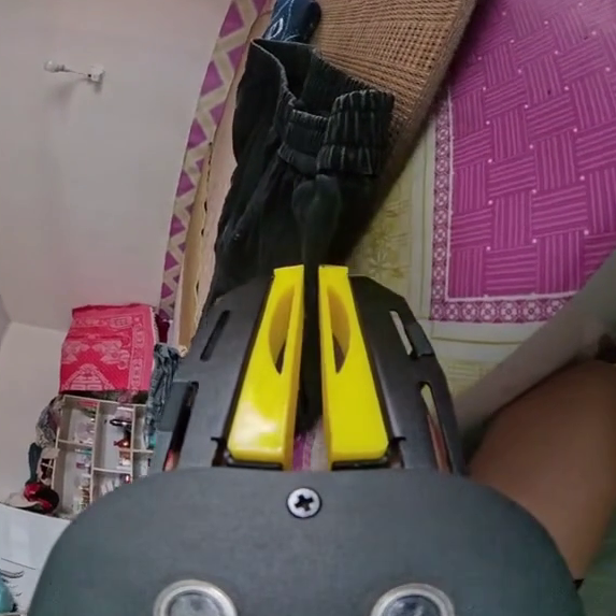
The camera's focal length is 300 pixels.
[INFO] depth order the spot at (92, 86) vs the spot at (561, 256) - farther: the spot at (92, 86)
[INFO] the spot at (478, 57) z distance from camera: 0.1 m
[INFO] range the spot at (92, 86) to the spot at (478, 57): 2.3 m
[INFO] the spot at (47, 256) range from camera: 2.2 m
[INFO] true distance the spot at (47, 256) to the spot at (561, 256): 3.3 m
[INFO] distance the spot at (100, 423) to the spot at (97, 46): 3.1 m
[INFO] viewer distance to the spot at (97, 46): 1.2 m
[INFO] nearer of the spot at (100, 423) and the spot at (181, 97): the spot at (181, 97)
